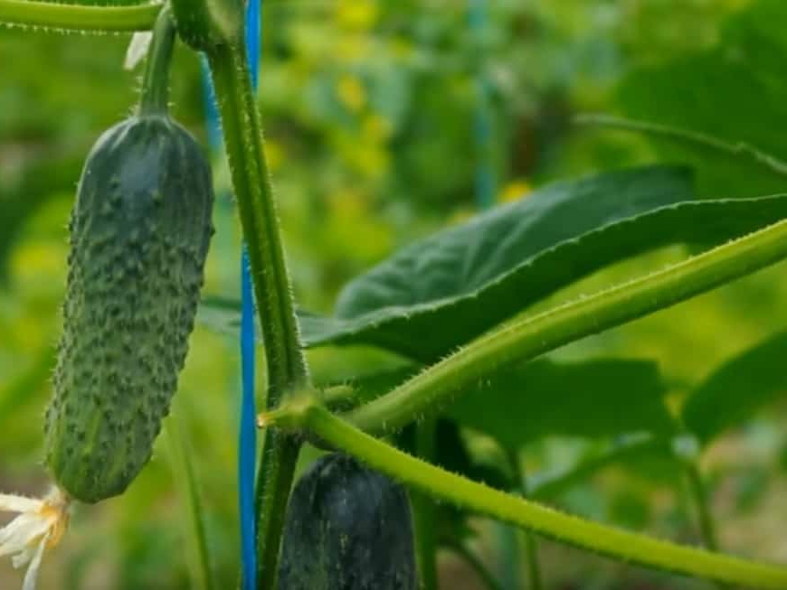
Along the camera's viewing axis, the cucumber stem at (158, 66) is 0.53 metres out.
Looking through the camera, the spot at pixel (100, 378) is about 0.52 metres away.
The cucumber at (127, 290) is at a depth of 0.52 metres.
In camera coordinates, the leaf at (566, 402) has a depth of 0.73 metres.
